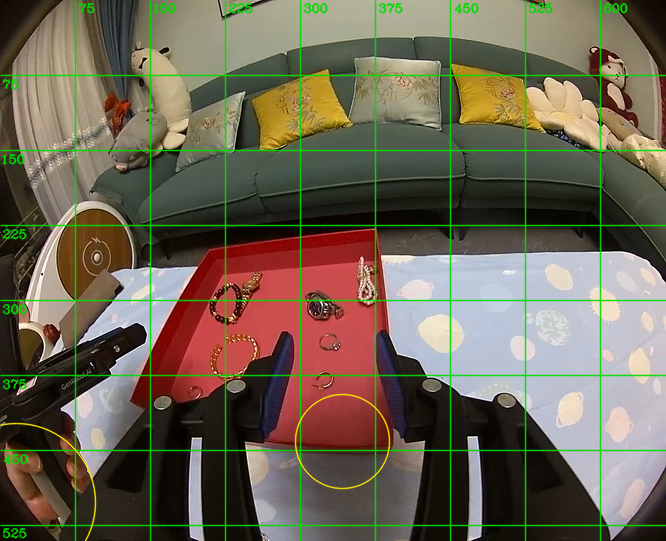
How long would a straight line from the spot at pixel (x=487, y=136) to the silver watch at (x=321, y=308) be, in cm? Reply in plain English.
The Euclidean distance from the spot at pixel (x=487, y=136) to the silver watch at (x=321, y=308) measures 88.8 cm.
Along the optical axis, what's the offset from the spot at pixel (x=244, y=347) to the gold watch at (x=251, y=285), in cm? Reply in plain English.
The range offset of the gold watch at (x=251, y=285) beyond the spot at pixel (x=244, y=347) is 5.8 cm.
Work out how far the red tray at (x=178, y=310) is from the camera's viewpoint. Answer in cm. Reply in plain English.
The z-distance from the camera to the red tray at (x=178, y=310) is 26.5 cm.
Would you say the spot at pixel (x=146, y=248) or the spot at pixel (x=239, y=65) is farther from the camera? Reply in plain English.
Of the spot at pixel (x=146, y=248) and the spot at pixel (x=239, y=65), the camera is farther from the spot at pixel (x=146, y=248).
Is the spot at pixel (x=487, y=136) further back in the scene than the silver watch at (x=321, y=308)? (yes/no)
Yes.
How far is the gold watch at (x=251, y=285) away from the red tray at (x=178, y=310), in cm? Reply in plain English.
The direct distance between the gold watch at (x=251, y=285) and the red tray at (x=178, y=310) works out to 10.2 cm.
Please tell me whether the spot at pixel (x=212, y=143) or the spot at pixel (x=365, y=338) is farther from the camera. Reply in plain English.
Between the spot at pixel (x=212, y=143) and the spot at pixel (x=365, y=338), the greater distance from the camera belongs to the spot at pixel (x=212, y=143).
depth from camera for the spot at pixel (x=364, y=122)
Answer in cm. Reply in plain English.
From the viewpoint of this photo, the spot at pixel (x=364, y=122) is 100.7 cm away.
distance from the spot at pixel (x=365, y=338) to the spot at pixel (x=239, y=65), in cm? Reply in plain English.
Going straight from the spot at pixel (x=365, y=338) to the spot at pixel (x=239, y=65) covers 171.6 cm.
